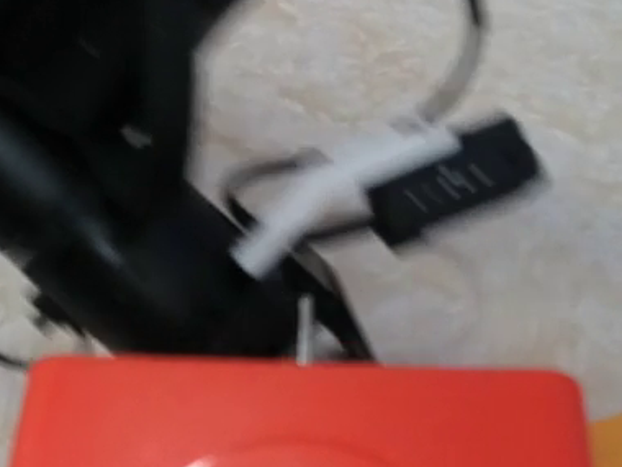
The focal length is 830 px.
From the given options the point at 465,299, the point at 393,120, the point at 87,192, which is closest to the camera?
the point at 87,192

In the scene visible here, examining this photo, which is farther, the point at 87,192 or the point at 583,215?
the point at 583,215

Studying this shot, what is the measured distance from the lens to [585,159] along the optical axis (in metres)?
0.422

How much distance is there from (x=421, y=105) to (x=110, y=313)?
0.876 feet

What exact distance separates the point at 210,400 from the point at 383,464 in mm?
18

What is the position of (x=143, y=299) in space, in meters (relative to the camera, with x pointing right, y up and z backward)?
(-0.047, -0.018, -0.230)

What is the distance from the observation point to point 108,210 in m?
0.228

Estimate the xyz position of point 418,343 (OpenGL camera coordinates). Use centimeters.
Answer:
(4.6, -4.7, -35.8)

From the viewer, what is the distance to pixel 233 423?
78 millimetres

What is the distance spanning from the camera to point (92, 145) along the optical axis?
0.222 meters

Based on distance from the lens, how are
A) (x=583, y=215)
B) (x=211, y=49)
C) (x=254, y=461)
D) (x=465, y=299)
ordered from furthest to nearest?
(x=211, y=49) → (x=583, y=215) → (x=465, y=299) → (x=254, y=461)

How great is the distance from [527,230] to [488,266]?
0.030 metres

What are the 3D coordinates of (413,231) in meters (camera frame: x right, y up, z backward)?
(0.030, 0.000, -0.242)

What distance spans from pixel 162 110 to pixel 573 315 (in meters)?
0.233

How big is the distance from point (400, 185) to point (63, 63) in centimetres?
10.1

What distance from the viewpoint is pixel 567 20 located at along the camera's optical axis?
49.9 centimetres

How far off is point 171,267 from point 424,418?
0.526ft

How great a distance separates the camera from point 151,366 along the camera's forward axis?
8.2cm

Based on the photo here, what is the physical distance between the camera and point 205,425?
7.8 centimetres

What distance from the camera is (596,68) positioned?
470mm

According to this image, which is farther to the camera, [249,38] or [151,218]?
[249,38]

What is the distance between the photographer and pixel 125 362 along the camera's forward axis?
0.082m

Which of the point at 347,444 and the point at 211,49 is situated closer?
the point at 347,444
